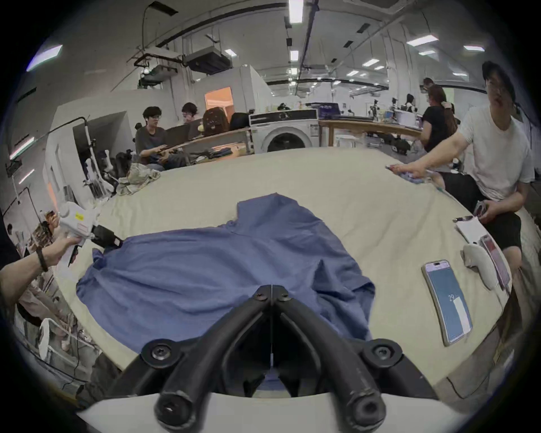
nearer the camera? the surface at (x=187, y=86) or the surface at (x=219, y=206)
(1) the surface at (x=219, y=206)
(2) the surface at (x=187, y=86)
Answer: (1)
Order the surface at (x=221, y=298) and the surface at (x=217, y=249) by distance to the camera: which is closest?
(1) the surface at (x=221, y=298)
(2) the surface at (x=217, y=249)
Answer: (1)
how far away is the surface at (x=142, y=231) from the camera in this shot
(1) 3.6 inches
(2) 30.9 inches
(3) 7.3 inches
(4) 15.0 inches
Answer: (4)
Which is at less depth: the surface at (x=328, y=337) or the surface at (x=250, y=80)?
(1) the surface at (x=250, y=80)
(2) the surface at (x=328, y=337)
Answer: (2)
Distance from the surface at (x=221, y=298) to the surface at (x=250, y=80)?
(1) 262.8 inches
(2) 1128.1 inches
(3) 2337.3 inches
(4) 544.5 inches
Answer: (1)
Can you estimate how far the surface at (x=142, y=231) is from the surface at (x=328, y=337)?
(1) 41.0 inches
(2) 20.5 inches
Answer: (2)
If you measured straight from the surface at (x=187, y=86) to the surface at (x=217, y=249) with a ruler, what would you get?
(1) 192.9 inches
(2) 136.8 inches
(3) 272.0 inches
Answer: (3)
